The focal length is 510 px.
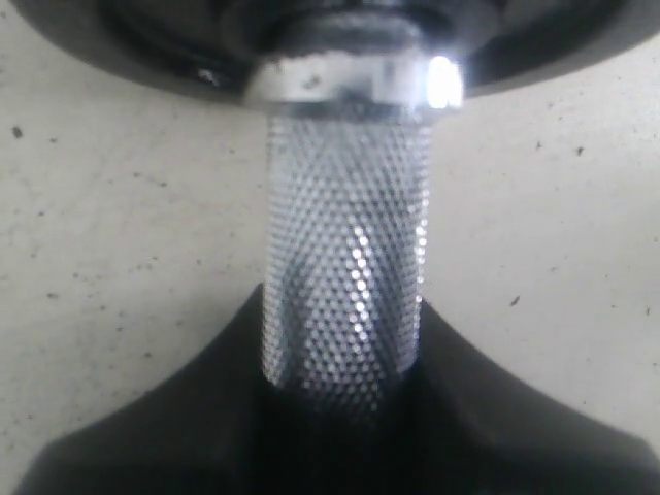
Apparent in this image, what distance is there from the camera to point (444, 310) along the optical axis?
14.8 cm

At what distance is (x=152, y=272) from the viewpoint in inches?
4.65

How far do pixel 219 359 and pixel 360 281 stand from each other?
0.027 meters

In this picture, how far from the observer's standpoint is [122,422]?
0.065 metres

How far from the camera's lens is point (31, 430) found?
0.375 ft

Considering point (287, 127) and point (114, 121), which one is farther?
point (114, 121)

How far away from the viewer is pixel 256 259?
0.415 feet

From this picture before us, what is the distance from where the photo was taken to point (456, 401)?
2.78 inches

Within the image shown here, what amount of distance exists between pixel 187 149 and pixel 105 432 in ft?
0.229

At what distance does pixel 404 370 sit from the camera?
0.084m

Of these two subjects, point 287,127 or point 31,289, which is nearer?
point 287,127

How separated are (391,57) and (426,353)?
49 mm

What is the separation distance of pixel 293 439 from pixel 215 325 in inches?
1.95

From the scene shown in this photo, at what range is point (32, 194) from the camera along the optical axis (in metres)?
0.107

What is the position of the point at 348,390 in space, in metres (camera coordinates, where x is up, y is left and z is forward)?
(-0.026, -0.003, 0.079)

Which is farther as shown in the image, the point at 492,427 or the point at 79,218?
the point at 79,218

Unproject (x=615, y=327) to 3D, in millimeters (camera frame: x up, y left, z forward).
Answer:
(-35, -97, 174)

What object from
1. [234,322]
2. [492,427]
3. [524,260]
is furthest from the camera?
[524,260]

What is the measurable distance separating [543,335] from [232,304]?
101mm

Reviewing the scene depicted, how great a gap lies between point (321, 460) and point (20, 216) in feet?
0.259

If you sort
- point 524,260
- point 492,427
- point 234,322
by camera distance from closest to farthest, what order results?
point 492,427, point 234,322, point 524,260

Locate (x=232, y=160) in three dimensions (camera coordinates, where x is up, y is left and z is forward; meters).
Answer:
(0.015, 0.023, 0.121)

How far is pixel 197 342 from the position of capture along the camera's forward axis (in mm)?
124
